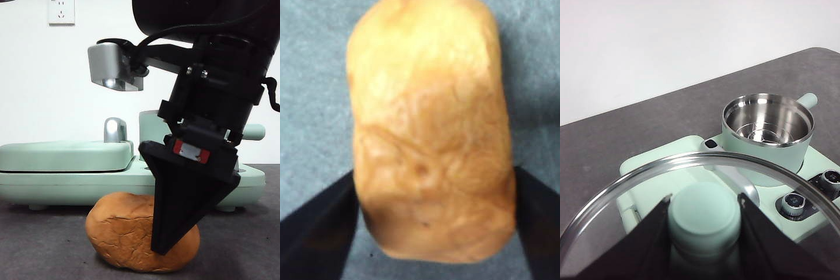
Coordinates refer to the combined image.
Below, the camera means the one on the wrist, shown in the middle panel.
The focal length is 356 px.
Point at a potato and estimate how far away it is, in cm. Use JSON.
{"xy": [428, 120], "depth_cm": 9.3}
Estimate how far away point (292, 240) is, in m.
0.078
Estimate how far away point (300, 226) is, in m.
0.084
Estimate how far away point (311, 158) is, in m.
0.146
